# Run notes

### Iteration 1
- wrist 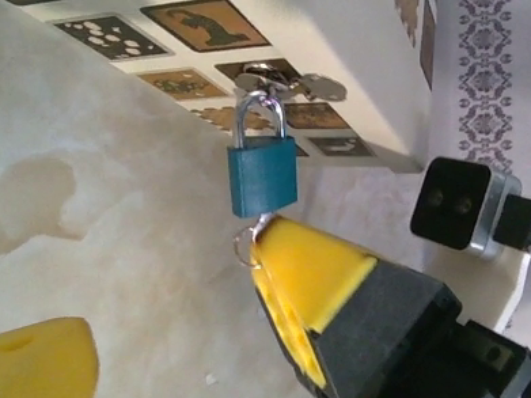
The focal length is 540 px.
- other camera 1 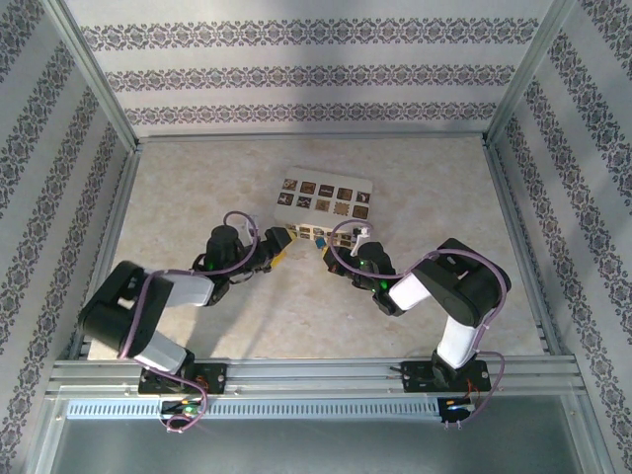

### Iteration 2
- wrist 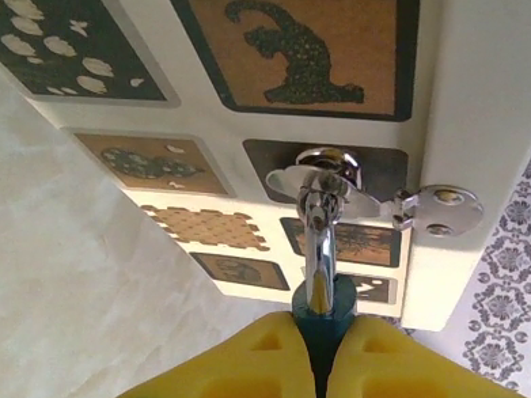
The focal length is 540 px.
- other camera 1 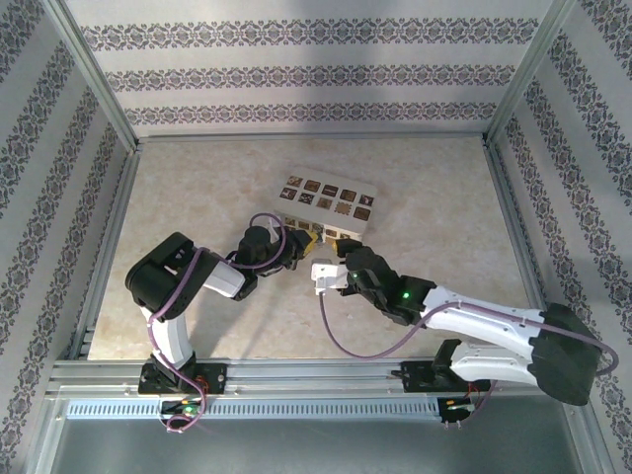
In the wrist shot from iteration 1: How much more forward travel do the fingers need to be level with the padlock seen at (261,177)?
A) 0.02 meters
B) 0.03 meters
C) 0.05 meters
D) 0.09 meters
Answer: D) 0.09 meters
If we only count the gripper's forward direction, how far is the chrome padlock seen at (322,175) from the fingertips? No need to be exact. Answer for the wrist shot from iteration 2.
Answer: 0.01 meters
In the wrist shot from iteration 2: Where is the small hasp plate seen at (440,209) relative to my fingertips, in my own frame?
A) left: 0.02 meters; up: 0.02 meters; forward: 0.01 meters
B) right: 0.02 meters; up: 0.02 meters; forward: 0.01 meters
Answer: B) right: 0.02 meters; up: 0.02 meters; forward: 0.01 meters
